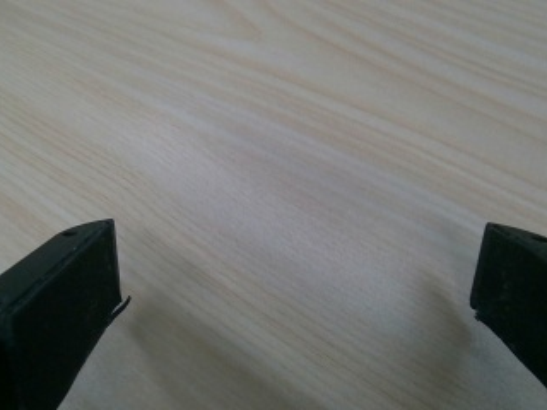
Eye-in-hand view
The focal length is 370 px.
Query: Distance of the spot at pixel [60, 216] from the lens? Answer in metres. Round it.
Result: It's 0.11 m away.
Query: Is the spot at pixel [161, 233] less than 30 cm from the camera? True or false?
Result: True
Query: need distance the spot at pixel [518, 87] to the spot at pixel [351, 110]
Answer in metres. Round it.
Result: I'd say 0.06 m.
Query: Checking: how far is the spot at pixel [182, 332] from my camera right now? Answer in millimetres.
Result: It's about 100 mm away.
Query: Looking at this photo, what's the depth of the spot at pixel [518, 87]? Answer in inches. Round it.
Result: 6 in or so.
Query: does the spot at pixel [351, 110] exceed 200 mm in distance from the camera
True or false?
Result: False
